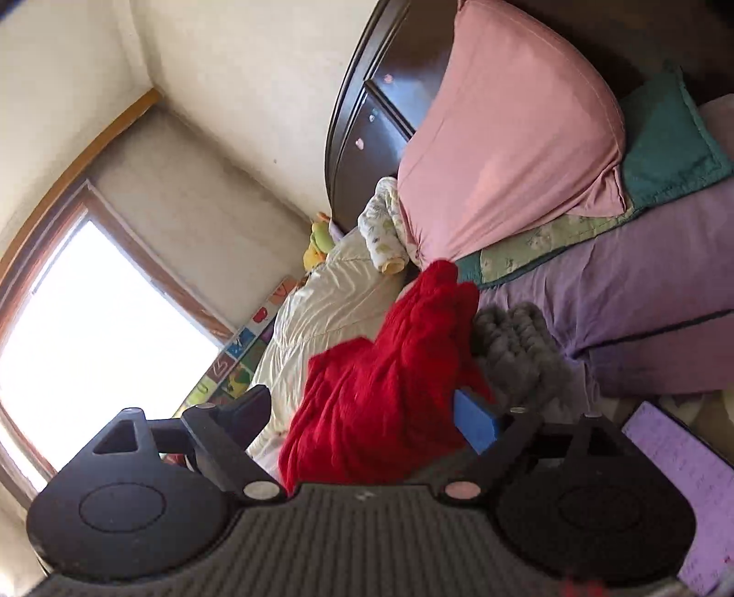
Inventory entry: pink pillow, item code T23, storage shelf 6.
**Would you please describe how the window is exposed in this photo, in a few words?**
Overexposed, bright white.

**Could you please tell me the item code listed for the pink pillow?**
The item code listed for the pink pillow is T23.

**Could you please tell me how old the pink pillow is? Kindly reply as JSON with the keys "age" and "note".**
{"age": null, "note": "The pillow's age can't be told from the photo."}

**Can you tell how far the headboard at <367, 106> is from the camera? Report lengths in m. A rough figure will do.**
Approx. 0.8 metres

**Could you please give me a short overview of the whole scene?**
This is a tilted view of a bedroom, with a pillow and assorted bedding piled against a dark headboard. A crumpled red cloth lies in the middle, behind the black gripper in the foreground. A wood-framed window is on the left.

